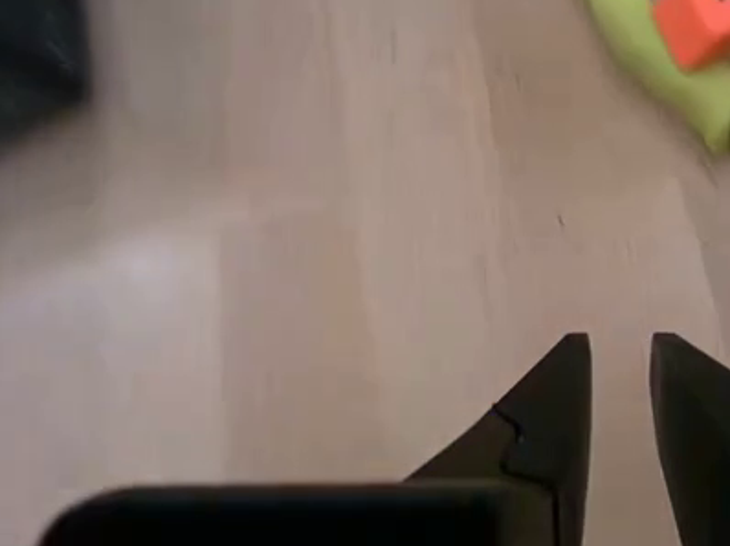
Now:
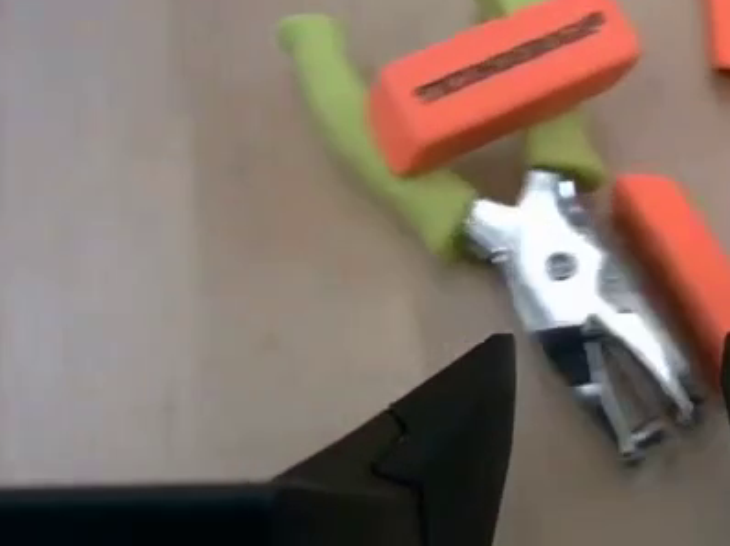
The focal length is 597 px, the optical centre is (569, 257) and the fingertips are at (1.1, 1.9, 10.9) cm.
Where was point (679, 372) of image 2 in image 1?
out of view
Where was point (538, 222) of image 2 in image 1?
out of view
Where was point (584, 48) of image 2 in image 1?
out of view
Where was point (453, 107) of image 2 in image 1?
out of view
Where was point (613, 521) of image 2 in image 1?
out of view
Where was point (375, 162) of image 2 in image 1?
[661, 59]
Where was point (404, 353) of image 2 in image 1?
[677, 233]
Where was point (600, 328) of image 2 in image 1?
out of view
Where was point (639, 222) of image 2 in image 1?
out of view
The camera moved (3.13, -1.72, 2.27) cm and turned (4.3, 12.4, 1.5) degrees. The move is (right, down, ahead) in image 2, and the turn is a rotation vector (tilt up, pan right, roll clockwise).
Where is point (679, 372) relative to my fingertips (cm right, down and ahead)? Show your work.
Match in image 1: out of view, so can't triangulate
Depth: about 12.1 cm
Right of the camera = (x - centre x) * depth / focal length = (679 - 569) * 12.1 / 597 = 2.2 cm
Down from the camera = (y - centre y) * depth / focal length = (372 - 257) * 12.1 / 597 = 2.3 cm
Offset = (right, down, depth) - fingertips = (2.2, 2.3, 12.1) - (1.1, 1.9, 10.9) = (1.1, 0.4, 1.2) cm
If I closed now, would that point be between the fingertips? maybe
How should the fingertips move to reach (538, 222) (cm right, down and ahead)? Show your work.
Match in image 1: out of view, so can't triangulate
Depth: about 12.8 cm
Right of the camera = (x - centre x) * depth / focal length = (538 - 569) * 12.8 / 597 = -0.7 cm
Down from the camera = (y - centre y) * depth / focal length = (222 - 257) * 12.8 / 597 = -0.8 cm
Offset = (right, down, depth) - fingertips = (-0.7, -0.8, 12.8) - (1.1, 1.9, 10.9) = (-1.8, -2.7, 1.9) cm
If I closed now, would that point be between the fingertips? no
